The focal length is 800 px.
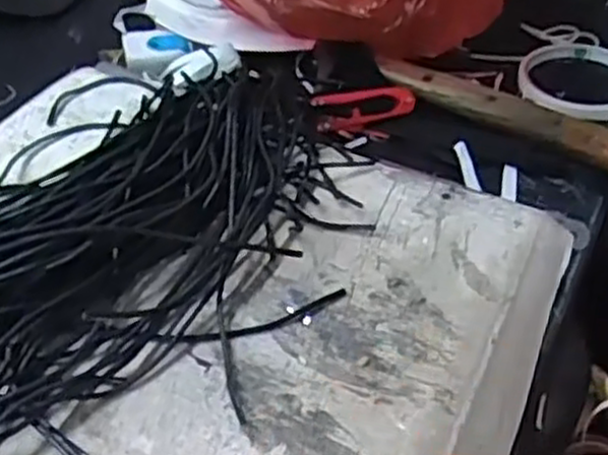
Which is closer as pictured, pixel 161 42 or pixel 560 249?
pixel 560 249

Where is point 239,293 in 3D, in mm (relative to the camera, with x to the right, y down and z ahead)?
(-30, 30, 374)

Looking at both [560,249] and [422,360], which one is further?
[560,249]

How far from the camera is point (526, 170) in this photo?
480 millimetres

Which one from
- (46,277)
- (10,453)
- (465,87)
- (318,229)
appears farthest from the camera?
(465,87)

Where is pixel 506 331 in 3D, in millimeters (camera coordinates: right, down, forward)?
(93, 48, 365)

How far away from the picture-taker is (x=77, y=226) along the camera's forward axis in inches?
13.76

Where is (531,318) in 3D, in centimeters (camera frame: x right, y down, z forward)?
(10.9, 4.3, 37.8)

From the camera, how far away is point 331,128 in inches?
19.64

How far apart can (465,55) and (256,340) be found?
0.30 meters

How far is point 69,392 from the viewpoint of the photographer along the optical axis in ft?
1.08

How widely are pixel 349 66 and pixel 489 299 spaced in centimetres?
22.6

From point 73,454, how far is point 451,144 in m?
0.28

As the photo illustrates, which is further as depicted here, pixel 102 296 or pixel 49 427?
pixel 102 296

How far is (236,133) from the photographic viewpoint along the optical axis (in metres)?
0.41

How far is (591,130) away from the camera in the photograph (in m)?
0.47

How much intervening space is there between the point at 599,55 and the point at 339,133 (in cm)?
21.6

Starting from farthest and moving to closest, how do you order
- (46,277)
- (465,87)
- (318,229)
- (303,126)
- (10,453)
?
(465,87) > (303,126) > (318,229) > (46,277) > (10,453)

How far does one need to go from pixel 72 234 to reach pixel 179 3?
0.29m

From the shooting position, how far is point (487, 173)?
48.2 centimetres

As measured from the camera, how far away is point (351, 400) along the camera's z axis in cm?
33.3

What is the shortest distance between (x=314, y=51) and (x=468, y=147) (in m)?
0.14

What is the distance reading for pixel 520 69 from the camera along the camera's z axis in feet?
1.82
